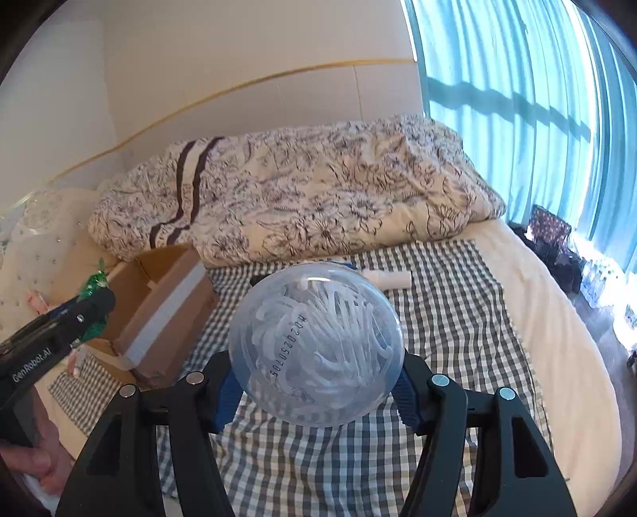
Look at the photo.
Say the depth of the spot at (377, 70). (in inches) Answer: 36 inches.
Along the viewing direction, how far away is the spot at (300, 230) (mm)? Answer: 576 millimeters.
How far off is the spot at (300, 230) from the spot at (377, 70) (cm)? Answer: 102 centimeters.
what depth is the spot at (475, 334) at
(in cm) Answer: 31 centimeters.
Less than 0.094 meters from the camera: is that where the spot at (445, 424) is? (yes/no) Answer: Yes.
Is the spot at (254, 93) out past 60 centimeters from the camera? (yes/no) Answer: Yes.
